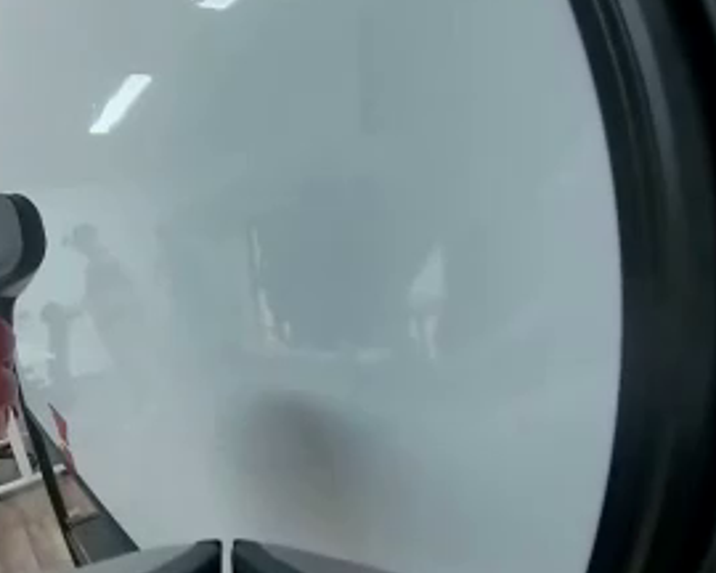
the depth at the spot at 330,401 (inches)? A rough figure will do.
5in
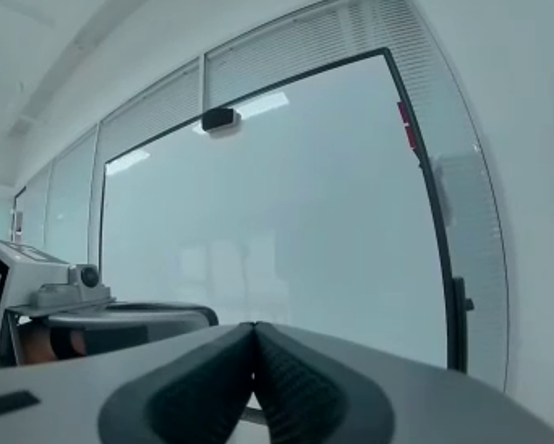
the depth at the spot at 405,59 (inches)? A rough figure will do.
33in
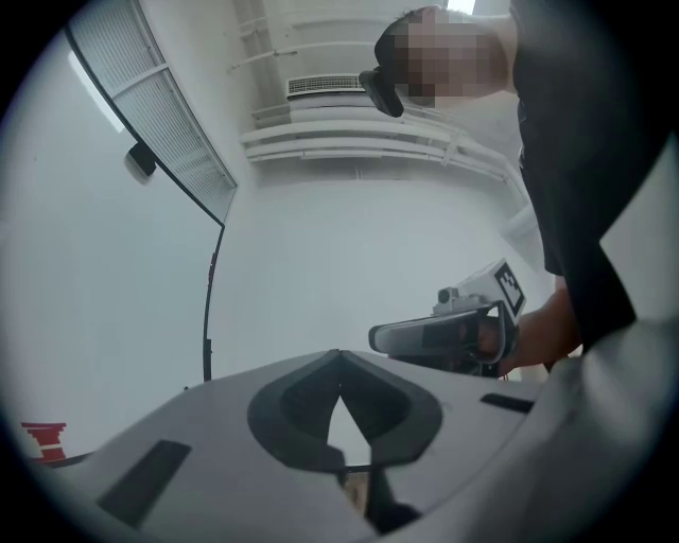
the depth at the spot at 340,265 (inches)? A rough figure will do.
52in
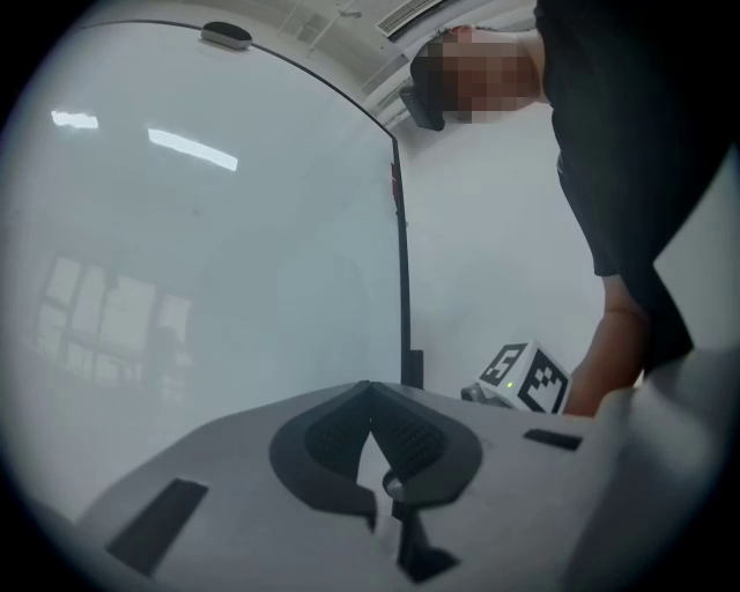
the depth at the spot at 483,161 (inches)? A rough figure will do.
31in
